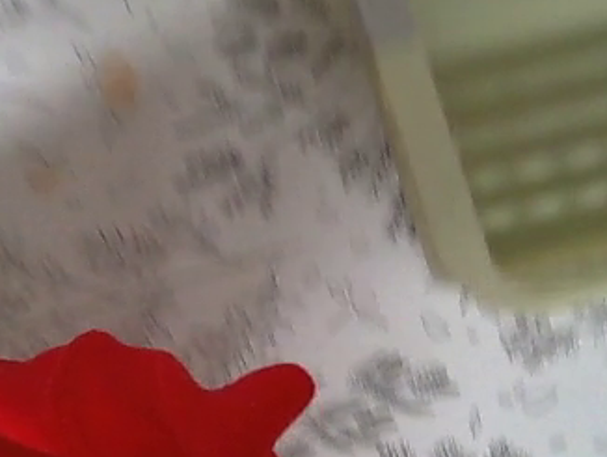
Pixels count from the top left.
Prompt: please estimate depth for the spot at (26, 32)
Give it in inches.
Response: Approximately 9.8 inches.

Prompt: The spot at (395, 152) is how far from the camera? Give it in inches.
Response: Around 9.6 inches.

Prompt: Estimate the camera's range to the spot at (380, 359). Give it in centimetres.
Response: It's roughly 23.7 centimetres from the lens.

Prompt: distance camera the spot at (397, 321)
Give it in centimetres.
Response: The camera is 23.9 centimetres from the spot at (397, 321).

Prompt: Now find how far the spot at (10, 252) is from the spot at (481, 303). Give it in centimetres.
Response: The distance is about 15.6 centimetres.

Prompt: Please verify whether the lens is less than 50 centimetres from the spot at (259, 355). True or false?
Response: True

